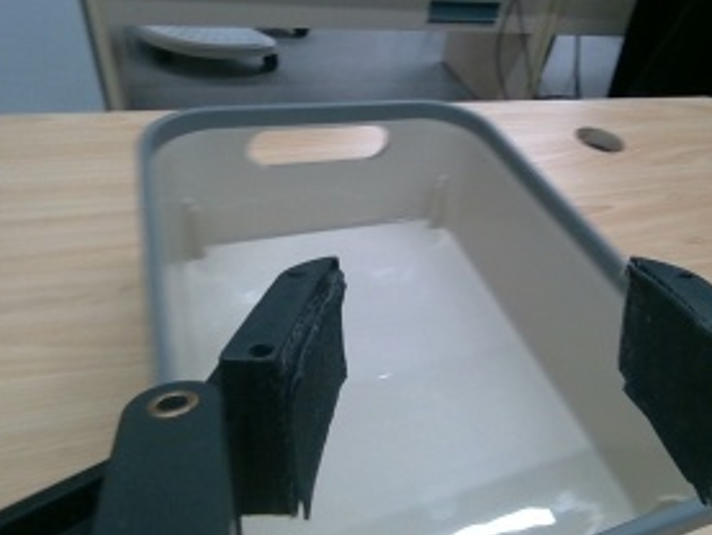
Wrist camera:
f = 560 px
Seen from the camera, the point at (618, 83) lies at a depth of 148.0 cm.
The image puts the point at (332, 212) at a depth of 36.9 cm.
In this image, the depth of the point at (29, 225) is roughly 36.3 cm.
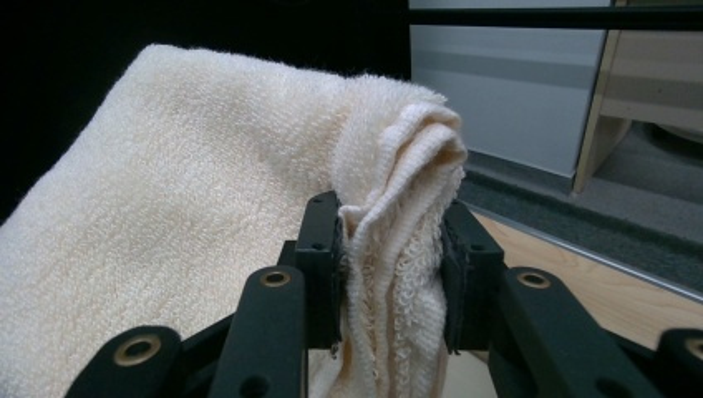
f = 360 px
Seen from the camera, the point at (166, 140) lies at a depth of 14.4 cm.
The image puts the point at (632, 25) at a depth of 76.8 cm.
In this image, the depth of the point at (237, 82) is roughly 13.0 cm.
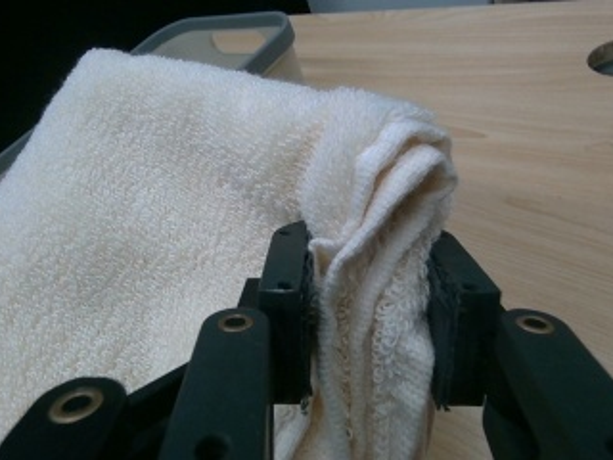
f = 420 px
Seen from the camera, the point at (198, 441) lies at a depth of 4.8 cm.
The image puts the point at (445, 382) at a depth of 7.7 cm.
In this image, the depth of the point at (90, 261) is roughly 13.9 cm.
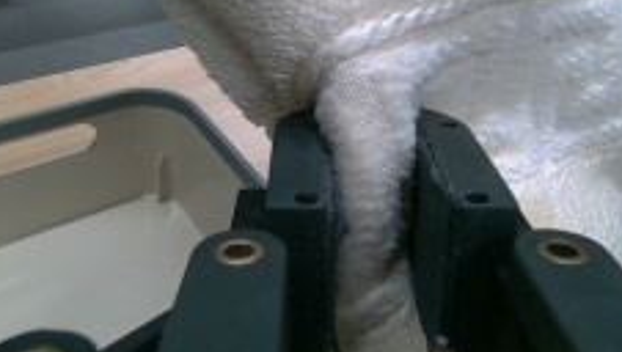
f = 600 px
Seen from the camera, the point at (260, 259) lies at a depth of 7.0 cm.
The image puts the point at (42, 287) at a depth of 35.8 cm.
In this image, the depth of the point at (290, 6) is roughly 9.4 cm.
